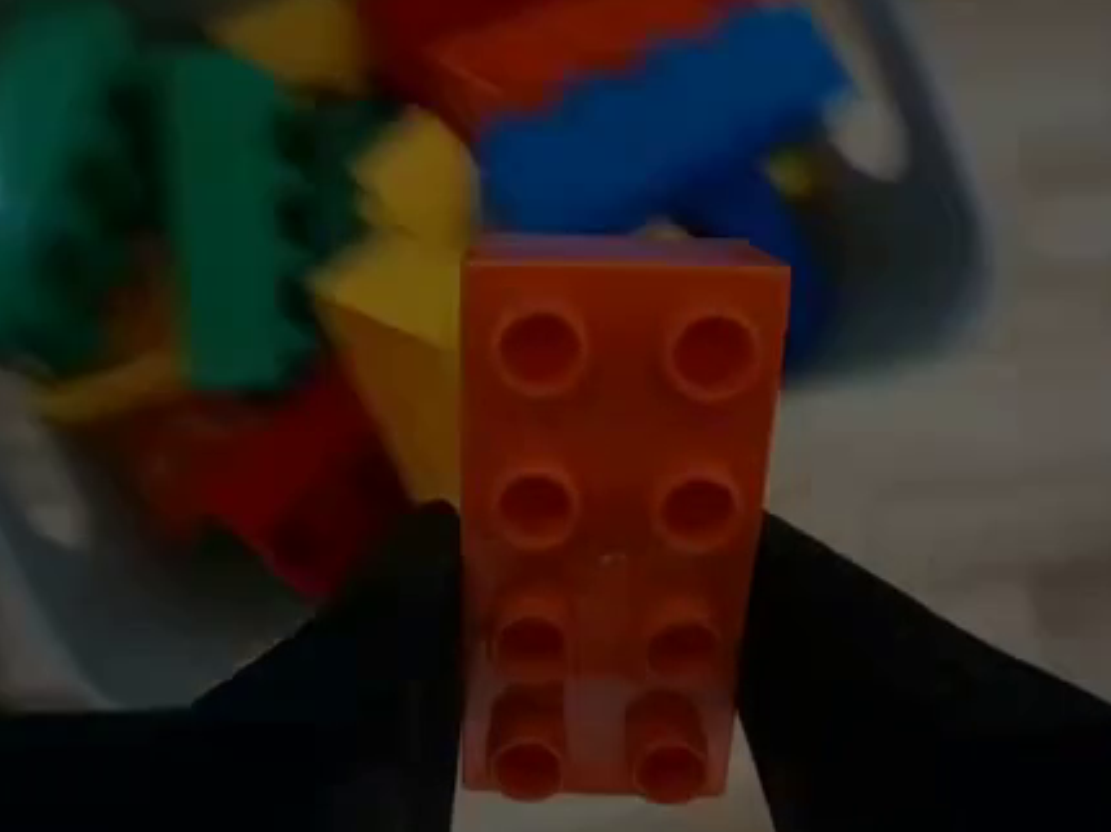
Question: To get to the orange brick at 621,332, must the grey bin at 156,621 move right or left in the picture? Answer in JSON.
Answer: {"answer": "right"}

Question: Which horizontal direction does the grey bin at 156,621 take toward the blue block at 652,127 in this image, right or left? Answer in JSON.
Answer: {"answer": "right"}

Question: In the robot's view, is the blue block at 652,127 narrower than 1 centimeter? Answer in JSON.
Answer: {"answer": false}

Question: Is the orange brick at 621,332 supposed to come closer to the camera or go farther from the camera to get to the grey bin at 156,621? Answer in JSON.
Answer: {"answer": "farther"}

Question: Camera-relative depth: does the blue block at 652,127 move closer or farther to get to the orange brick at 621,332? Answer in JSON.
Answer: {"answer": "closer"}

